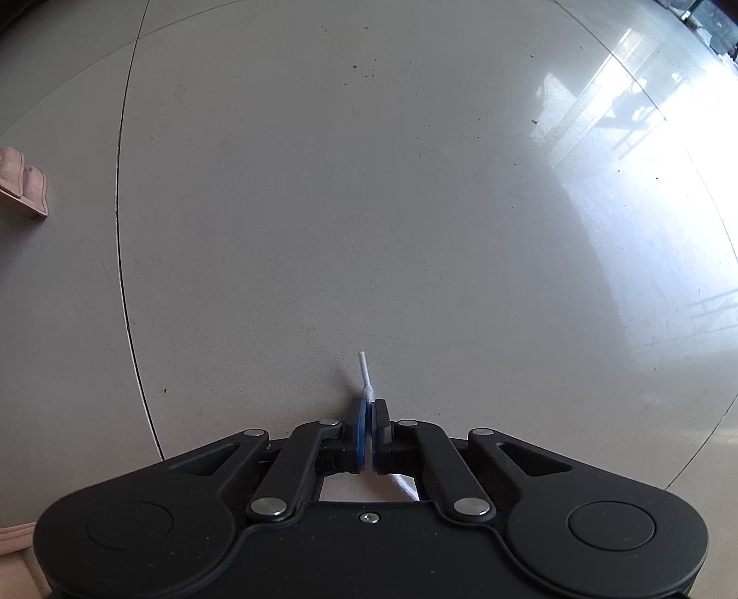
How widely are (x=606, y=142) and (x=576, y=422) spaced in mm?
277

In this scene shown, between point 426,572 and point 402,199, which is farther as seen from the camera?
point 402,199

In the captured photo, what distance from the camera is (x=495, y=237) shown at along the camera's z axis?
20.8 cm

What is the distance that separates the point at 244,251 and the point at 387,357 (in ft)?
0.312

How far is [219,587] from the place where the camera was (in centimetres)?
3.8

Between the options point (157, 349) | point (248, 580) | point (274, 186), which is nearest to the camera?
point (248, 580)

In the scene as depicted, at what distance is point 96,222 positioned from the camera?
0.165 meters

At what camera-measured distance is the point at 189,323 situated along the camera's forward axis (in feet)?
0.537

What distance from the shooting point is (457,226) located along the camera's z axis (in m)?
0.205

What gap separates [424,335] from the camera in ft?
0.605

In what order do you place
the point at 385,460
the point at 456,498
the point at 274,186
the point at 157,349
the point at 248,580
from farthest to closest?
the point at 274,186
the point at 157,349
the point at 385,460
the point at 456,498
the point at 248,580

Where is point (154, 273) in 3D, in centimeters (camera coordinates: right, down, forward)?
(-11.8, -2.7, 16.6)

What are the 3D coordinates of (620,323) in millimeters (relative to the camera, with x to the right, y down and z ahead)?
(191, 1, 214)

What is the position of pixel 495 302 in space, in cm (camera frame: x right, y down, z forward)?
(7.5, -1.2, 19.7)

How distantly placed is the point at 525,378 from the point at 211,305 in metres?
0.180

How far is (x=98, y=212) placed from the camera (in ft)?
0.547

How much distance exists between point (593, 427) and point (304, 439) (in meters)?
0.198

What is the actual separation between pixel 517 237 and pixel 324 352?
0.146m

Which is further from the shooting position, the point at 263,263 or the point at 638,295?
the point at 638,295

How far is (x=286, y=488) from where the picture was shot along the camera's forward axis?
0.066 meters

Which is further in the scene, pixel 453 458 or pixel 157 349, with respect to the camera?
pixel 157 349

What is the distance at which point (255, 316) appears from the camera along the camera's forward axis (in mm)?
171

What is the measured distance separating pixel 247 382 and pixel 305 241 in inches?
3.19
